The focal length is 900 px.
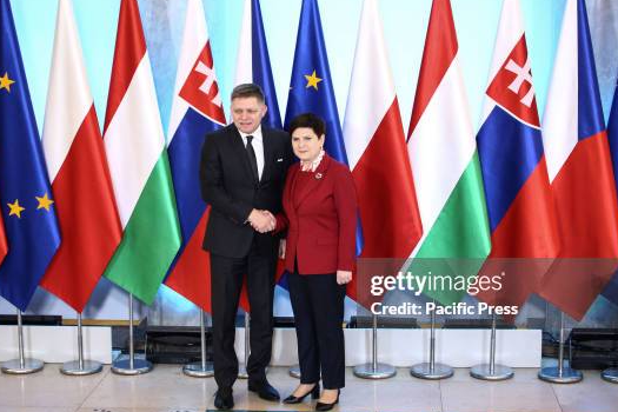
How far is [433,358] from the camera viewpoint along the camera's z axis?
472cm

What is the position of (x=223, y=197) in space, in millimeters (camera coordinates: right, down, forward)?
(-385, -40, 4017)

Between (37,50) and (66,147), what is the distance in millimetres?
866

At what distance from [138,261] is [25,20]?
160cm

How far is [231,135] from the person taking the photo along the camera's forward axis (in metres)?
4.09

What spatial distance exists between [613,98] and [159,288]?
8.54 feet

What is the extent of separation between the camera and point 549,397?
14.4 ft

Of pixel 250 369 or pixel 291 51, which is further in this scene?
pixel 291 51

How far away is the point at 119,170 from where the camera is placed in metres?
4.60

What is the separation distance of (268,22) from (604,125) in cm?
190

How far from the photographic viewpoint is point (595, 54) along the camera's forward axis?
15.9ft

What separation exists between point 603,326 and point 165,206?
247 centimetres

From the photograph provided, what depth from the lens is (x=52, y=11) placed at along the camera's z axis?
5087 millimetres

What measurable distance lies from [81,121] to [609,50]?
9.13ft

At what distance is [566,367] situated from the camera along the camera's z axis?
4.82m

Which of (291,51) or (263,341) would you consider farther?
(291,51)

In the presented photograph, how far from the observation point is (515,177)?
4549mm

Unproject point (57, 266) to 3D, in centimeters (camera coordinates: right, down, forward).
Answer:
(-132, 32, 466)

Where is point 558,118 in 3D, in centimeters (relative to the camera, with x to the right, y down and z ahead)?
(125, -44, 453)

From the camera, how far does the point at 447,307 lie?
479 centimetres

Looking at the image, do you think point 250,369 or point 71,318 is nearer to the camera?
point 250,369
